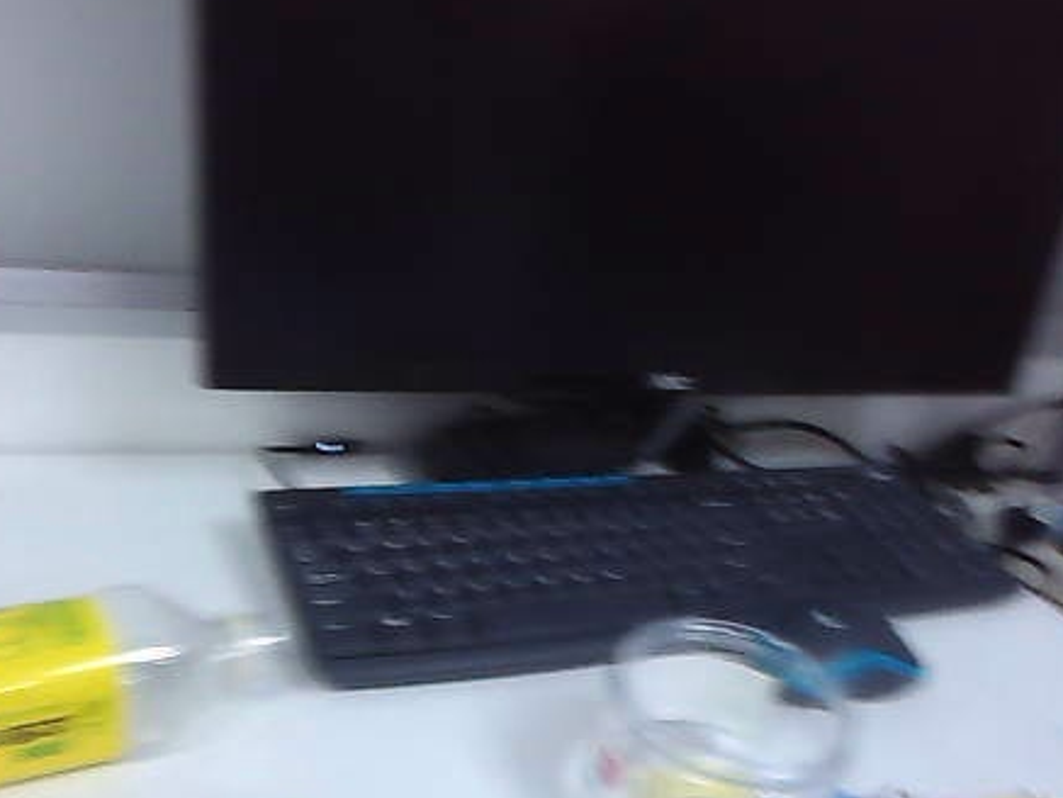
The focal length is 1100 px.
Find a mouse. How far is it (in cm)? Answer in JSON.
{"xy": [855, 641], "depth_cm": 54.8}
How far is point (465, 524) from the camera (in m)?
0.60
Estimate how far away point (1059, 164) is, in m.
0.69
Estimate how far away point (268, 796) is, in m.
0.44
